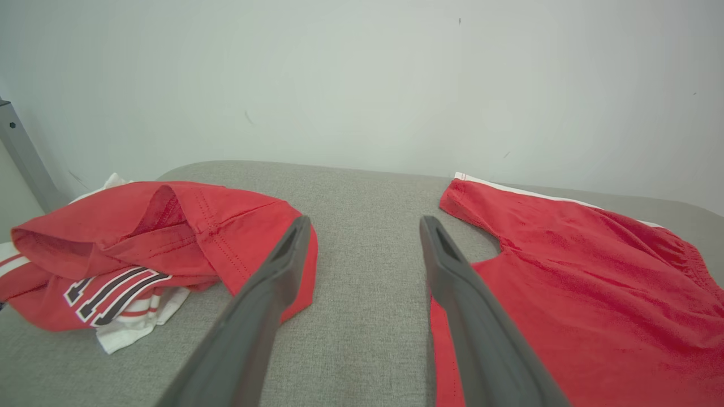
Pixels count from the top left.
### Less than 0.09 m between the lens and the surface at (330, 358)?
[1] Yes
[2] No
[2] No

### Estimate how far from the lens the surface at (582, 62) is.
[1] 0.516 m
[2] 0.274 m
[1] 0.516 m

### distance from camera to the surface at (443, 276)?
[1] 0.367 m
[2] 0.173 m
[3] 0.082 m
[3] 0.082 m

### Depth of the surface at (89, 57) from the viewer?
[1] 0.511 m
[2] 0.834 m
[1] 0.511 m

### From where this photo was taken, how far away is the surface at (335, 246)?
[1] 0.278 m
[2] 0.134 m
[1] 0.278 m

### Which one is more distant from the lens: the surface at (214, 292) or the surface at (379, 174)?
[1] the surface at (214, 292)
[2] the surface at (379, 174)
[2] the surface at (379, 174)

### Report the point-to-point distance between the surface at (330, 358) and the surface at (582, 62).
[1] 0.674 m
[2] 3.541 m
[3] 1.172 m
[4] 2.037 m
[1] 0.674 m

